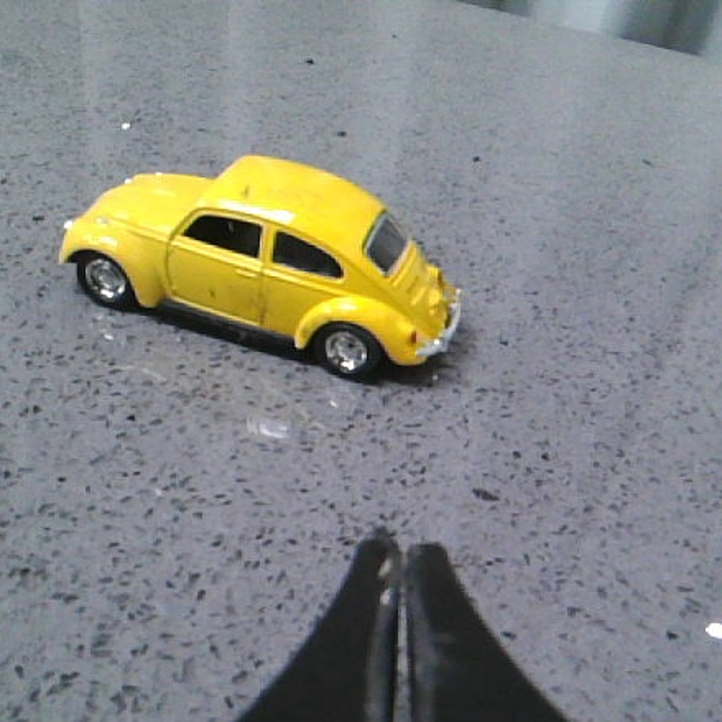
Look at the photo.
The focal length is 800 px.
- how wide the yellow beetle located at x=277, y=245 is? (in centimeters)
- about 4.7 centimeters
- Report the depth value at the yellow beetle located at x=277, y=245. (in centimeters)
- about 20.6 centimeters
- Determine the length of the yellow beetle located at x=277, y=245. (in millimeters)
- about 104 millimeters
